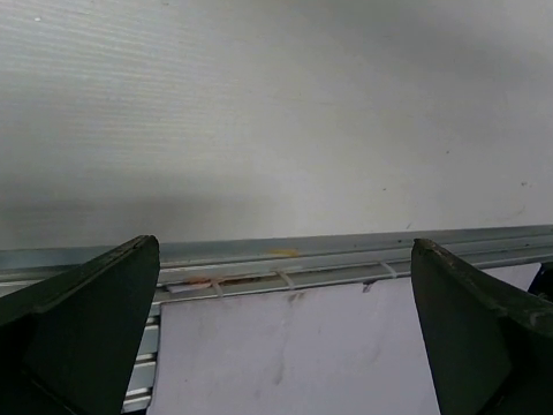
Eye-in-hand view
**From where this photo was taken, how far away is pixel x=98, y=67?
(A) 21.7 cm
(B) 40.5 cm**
(A) 21.7 cm

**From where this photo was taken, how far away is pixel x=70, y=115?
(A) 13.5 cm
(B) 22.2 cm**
(B) 22.2 cm

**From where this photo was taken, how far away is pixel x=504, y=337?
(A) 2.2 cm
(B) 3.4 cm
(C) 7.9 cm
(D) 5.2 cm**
(C) 7.9 cm

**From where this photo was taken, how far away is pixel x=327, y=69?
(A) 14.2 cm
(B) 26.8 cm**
(B) 26.8 cm

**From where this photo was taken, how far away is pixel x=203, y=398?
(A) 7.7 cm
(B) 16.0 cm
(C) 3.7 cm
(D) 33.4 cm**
(D) 33.4 cm

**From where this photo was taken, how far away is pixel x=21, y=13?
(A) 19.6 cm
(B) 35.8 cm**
(A) 19.6 cm

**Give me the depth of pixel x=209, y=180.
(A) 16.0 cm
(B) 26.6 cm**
(B) 26.6 cm

